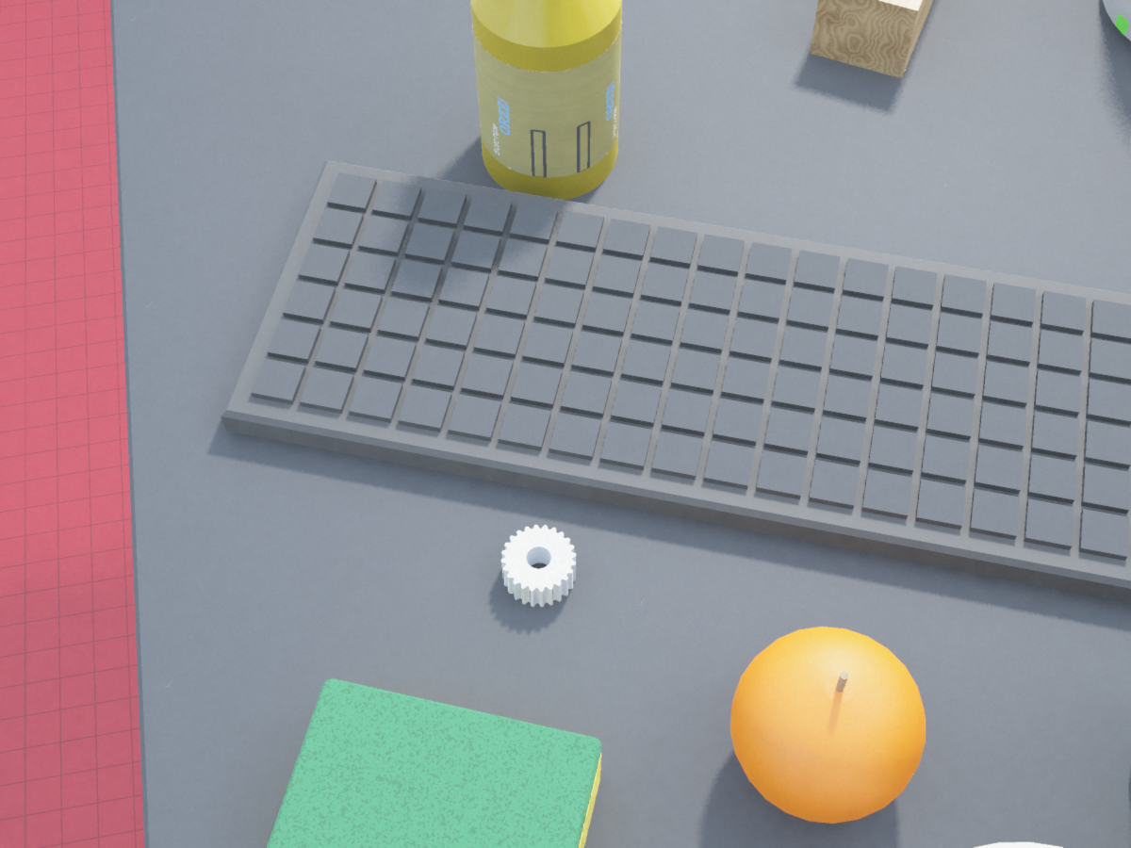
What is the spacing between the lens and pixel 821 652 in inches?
18.99

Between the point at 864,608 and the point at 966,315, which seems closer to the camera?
the point at 864,608

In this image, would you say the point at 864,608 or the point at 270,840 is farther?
the point at 864,608

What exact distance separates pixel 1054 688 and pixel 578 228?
25.0cm

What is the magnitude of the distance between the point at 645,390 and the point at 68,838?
109.4cm

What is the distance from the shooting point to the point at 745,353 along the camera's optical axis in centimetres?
58.9

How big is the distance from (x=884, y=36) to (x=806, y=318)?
0.155m

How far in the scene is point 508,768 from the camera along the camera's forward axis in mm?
487

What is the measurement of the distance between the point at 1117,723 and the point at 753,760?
13.6 centimetres

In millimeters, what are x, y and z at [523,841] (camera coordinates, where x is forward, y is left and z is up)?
(475, 13, -127)

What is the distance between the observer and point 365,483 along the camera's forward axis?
57.9 centimetres

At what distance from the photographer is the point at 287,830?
0.477m

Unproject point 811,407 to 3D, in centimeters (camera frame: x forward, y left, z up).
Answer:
(57.6, -9.1, 0.6)

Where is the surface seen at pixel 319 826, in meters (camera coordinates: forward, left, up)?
(0.478, 0.075, -0.123)

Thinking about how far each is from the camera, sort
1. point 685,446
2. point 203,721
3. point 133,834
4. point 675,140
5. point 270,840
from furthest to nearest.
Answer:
point 133,834 → point 675,140 → point 685,446 → point 203,721 → point 270,840

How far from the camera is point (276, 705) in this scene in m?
0.532

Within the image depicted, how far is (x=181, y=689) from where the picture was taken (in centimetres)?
53.6

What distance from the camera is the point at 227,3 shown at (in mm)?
718

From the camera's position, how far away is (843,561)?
0.560 metres

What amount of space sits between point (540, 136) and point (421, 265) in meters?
0.070

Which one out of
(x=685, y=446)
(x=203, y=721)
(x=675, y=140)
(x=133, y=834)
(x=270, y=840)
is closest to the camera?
(x=270, y=840)

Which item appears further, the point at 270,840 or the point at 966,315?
the point at 966,315

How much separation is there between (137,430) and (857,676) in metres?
0.287
